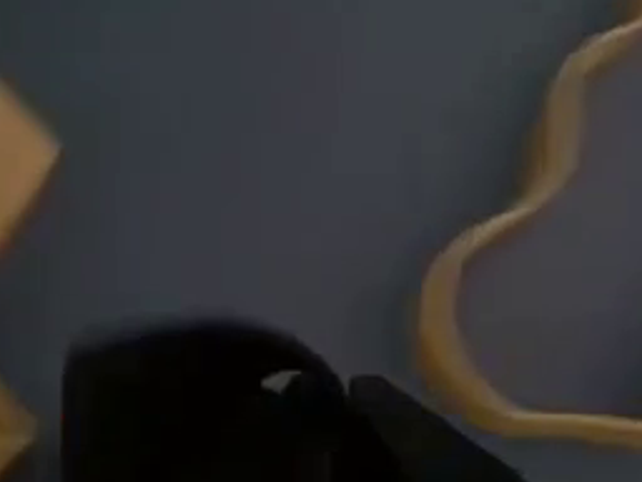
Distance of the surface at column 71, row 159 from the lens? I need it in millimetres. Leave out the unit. 157
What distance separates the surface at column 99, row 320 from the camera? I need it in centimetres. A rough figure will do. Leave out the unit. 15
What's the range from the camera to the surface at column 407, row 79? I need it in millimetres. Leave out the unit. 180
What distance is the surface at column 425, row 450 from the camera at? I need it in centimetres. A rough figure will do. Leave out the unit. 8
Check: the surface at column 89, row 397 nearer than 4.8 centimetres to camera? No
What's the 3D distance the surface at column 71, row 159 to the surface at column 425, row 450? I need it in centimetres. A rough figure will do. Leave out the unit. 10
